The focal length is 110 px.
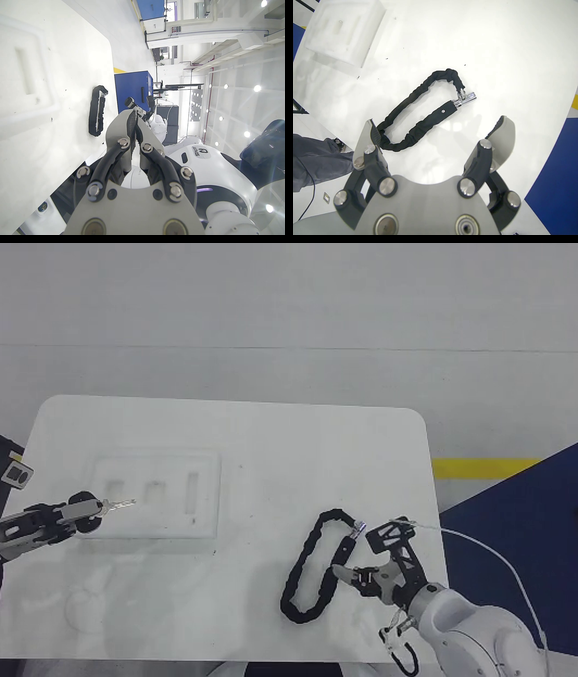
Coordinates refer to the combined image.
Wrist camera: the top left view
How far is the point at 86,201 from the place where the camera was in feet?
0.181

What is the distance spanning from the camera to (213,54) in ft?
18.449

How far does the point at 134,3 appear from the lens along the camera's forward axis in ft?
10.678

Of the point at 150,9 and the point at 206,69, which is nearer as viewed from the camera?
the point at 150,9

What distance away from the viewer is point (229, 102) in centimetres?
497.5

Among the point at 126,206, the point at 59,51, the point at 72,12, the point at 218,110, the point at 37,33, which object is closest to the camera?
the point at 126,206

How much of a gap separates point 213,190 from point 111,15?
9.688 ft

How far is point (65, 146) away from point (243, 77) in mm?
6478

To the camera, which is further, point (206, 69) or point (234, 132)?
point (206, 69)

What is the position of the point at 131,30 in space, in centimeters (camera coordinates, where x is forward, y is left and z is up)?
(314.1, 15.7, 273.2)

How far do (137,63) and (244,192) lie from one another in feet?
13.631

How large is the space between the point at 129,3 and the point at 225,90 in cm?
564.4

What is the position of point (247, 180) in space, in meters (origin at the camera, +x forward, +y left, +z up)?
(0.330, -0.384, -0.210)

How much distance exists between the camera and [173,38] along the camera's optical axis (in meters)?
4.619

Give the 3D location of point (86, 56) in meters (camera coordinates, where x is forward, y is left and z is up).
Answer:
(0.463, 0.220, 0.278)

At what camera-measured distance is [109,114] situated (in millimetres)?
671

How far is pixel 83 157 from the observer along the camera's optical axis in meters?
0.445

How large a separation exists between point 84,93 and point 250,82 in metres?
6.042

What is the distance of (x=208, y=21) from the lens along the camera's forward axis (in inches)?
156.38

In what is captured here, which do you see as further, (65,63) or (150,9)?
(150,9)

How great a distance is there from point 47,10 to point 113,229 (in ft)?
1.656

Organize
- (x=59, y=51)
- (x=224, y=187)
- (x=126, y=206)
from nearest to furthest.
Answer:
(x=126, y=206) < (x=224, y=187) < (x=59, y=51)

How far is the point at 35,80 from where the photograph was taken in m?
0.260
